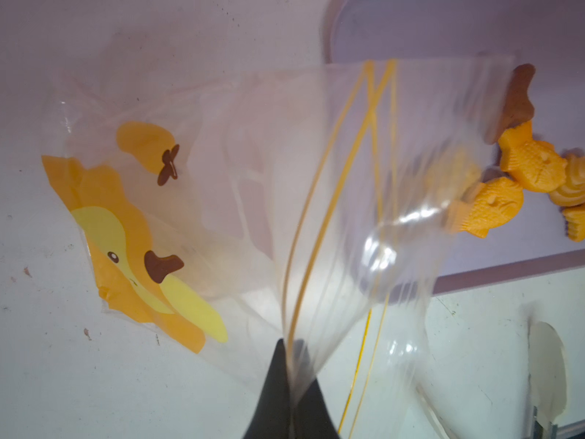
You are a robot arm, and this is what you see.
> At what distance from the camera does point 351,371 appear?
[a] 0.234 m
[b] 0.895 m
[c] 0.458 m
a
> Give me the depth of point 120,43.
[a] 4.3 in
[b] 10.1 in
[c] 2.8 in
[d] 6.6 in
d
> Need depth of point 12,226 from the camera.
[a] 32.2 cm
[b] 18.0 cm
b
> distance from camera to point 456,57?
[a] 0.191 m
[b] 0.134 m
a
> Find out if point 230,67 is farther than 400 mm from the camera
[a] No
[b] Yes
a
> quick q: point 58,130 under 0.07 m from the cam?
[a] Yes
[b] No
b
